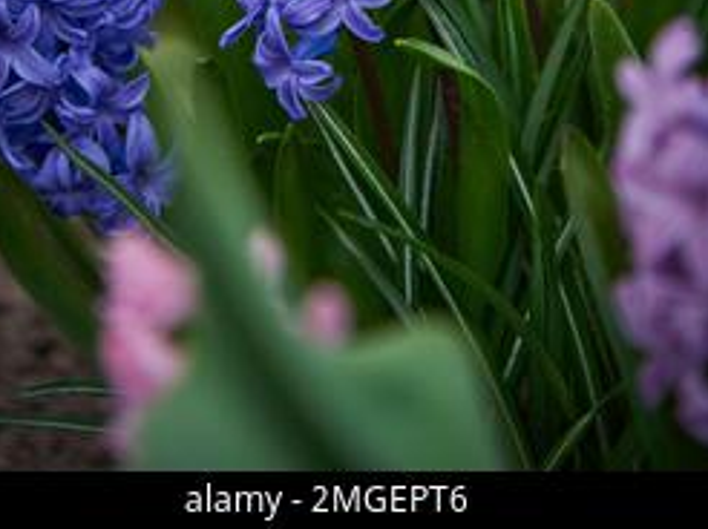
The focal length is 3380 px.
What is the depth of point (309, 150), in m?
1.006
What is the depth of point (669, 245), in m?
0.792
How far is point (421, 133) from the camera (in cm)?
102.4
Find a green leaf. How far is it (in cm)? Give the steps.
Pixel: (297, 375)
Opposite edges: (182, 234), (507, 467)
Size in the image = sqrt((507 - 182)^2 + (467 - 234)^2) = 400 px
Actual size: about 8.9 cm
Depth = focal length * actual size / size in the image = 3380 * 8.9 / 400 = 75.2 cm
